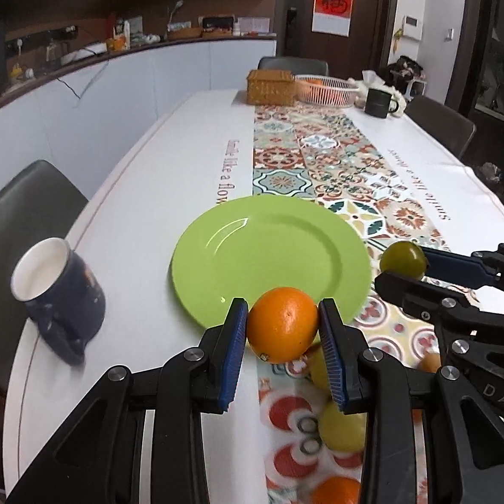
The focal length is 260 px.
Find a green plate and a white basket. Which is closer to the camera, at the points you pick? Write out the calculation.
Green plate: at (248, 246), depth: about 31.6 cm
White basket: at (334, 92), depth: about 80.2 cm
Depths: 31.6 < 80.2
Closer: green plate
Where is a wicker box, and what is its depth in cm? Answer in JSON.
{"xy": [268, 86], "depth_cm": 74.2}
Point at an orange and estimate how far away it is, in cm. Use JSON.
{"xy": [282, 325], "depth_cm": 10.7}
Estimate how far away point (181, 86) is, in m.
1.589
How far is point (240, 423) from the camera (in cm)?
17.7
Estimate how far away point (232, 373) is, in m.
0.082
